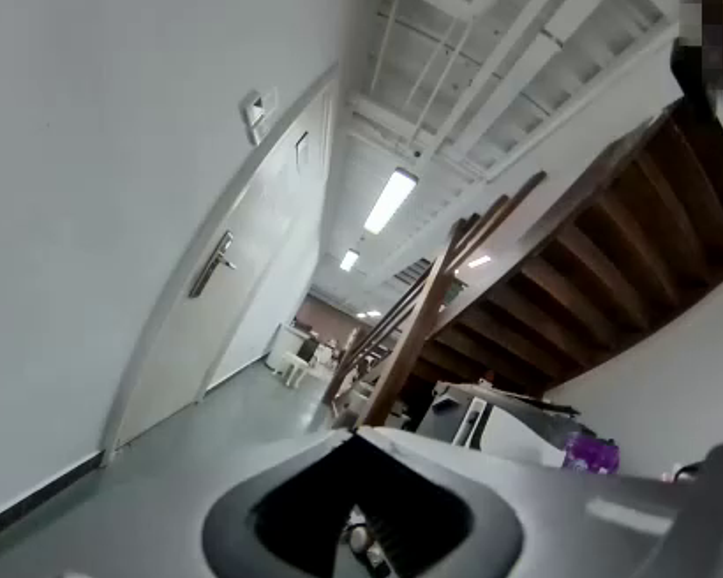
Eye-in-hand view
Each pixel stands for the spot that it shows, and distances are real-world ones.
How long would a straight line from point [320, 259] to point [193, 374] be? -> around 109.3 in
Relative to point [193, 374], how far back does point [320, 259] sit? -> around 100.8 in
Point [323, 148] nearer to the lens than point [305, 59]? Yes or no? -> no
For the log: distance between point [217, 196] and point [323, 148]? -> around 43.3 in
